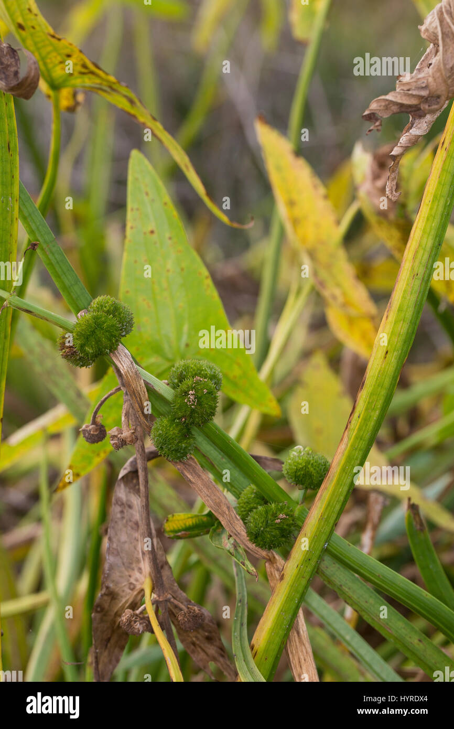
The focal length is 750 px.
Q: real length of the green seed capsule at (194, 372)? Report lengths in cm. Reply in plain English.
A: About 1.3 cm, I think.
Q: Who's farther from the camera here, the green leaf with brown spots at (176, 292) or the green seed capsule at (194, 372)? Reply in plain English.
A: The green leaf with brown spots, by depth.
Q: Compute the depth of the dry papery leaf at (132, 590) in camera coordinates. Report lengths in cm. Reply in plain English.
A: Approximately 20.5 cm.
